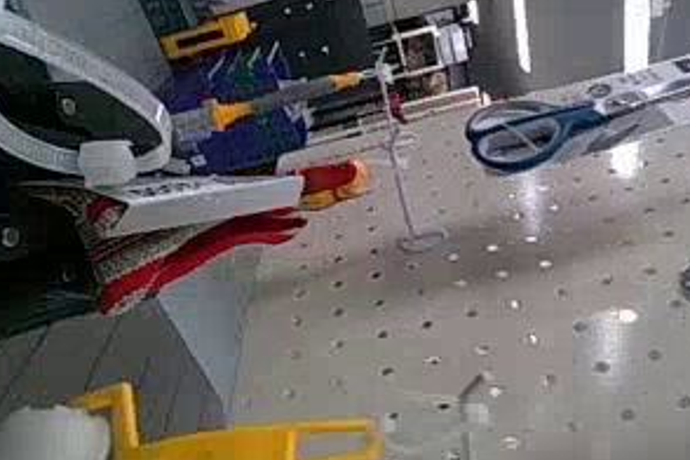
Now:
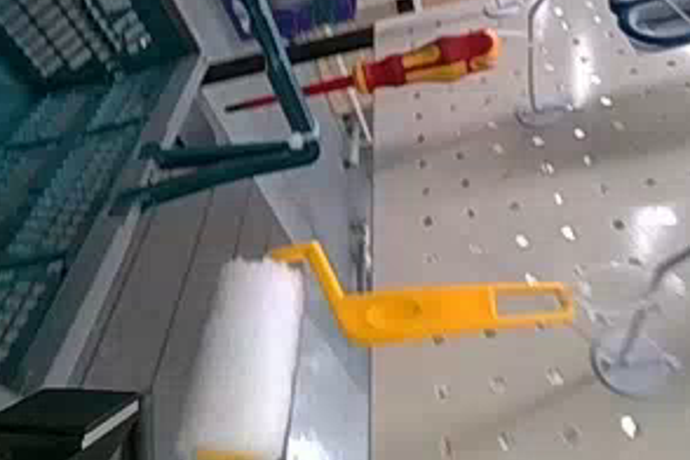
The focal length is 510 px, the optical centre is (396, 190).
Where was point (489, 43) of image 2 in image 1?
[353, 172]
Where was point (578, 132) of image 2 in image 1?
[453, 256]
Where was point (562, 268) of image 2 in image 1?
[423, 401]
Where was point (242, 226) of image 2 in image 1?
[148, 367]
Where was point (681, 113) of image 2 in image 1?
[549, 234]
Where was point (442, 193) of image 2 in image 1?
[314, 323]
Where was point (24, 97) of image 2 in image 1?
out of view
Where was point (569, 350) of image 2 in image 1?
out of view
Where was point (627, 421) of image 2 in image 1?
out of view
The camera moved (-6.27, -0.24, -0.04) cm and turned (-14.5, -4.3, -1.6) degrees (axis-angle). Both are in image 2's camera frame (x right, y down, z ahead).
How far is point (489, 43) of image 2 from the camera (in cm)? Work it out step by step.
Match in image 1: (353, 172)
Lens distortion: small
Without the rotation = (353, 172) rotated by (14.5, 4.3, 1.6) degrees = (393, 38)
Shift in x = 393 − 489 = -96 px
Pixels from centre = 393 − 396 = -3 px
Depth = (focal length × move right − pixels from centre × move ahead) ÷ shift = (510 × (-6.27) − (-3) × (-0.04)) ÷ (-96) = (-3197.7 − 0.12) ÷ (-96) = -3197.82 ÷ (-96) = 33.3 cm
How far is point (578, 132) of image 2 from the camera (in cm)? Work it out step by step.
Match in image 1: (453, 256)
Lens distortion: small
Without the rotation = (453, 256) rotated by (14.5, 4.3, 1.6) degrees = (492, 128)
Shift in x = 492 − 578 = -86 px
Pixels from centre = 492 − 396 = 96 px
Depth = (focal length × move right − pixels from centre × move ahead) ÷ shift = (510 × (-6.27) − 96 × (-0.04)) ÷ (-86) = (-3197.7 − (-3.84)) ÷ (-86) = -3193.86 ÷ (-86) = 37.1 cm
